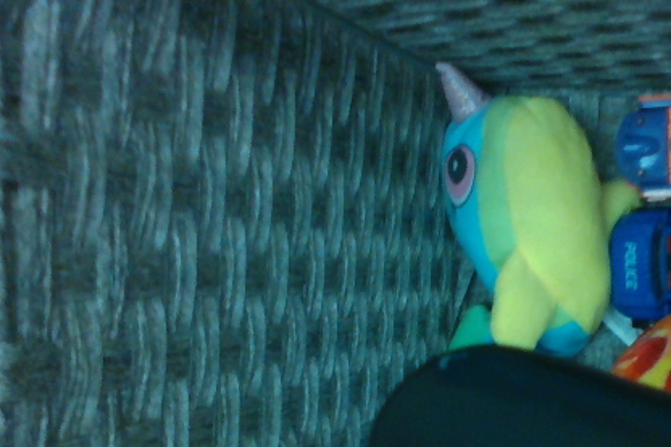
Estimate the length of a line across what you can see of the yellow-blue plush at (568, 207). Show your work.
Actual span ≈ 10.8 cm
Endpoints: (447, 213), (638, 205)
Apparent span = √((638 − 447)² + (213 − 205)²) = 191 px
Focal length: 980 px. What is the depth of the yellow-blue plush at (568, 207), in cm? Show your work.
Distance = focal length × actual span ÷ apparent span = 980 × 10.8 ÷ 191 = 55.4 cm
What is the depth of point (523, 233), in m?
0.519
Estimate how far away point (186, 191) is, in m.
0.358
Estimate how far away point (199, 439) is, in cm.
36.8
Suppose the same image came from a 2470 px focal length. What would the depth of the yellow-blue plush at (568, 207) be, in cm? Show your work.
Distance = focal length × actual span ÷ apparent span = 2470 × 10.8 ÷ 191 = 139.7 cm
